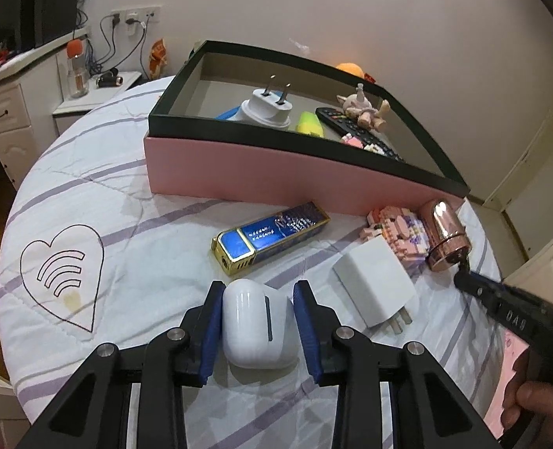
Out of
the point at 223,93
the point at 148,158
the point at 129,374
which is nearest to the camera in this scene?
the point at 129,374

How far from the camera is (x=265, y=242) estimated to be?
0.14 metres

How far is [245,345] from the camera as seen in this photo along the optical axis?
0.293ft

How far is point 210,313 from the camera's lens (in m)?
0.09

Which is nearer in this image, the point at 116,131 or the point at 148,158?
the point at 148,158

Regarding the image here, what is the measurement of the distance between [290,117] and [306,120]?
43mm

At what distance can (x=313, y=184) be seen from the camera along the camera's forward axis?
159 mm

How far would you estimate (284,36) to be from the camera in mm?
855

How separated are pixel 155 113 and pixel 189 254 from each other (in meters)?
0.09

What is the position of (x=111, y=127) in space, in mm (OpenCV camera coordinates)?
(-153, -93, 174)

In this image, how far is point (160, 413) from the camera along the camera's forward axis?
0.132 feet

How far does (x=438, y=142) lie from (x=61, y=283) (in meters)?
2.03

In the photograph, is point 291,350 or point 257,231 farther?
point 257,231

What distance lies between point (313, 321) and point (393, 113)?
33.2cm

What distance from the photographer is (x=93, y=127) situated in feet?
0.55

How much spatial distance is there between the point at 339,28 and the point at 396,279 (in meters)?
1.20

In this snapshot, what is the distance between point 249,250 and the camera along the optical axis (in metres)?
0.13

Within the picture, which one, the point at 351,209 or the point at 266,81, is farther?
the point at 266,81

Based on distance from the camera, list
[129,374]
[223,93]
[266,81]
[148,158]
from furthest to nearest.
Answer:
[266,81], [223,93], [148,158], [129,374]

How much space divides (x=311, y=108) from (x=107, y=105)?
25.5 centimetres

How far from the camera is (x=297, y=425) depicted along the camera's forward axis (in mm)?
88

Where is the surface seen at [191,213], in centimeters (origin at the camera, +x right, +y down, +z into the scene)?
(-5.4, -0.7, 14.7)

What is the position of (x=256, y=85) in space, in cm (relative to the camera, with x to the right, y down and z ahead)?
(-2.4, -19.2, 29.3)
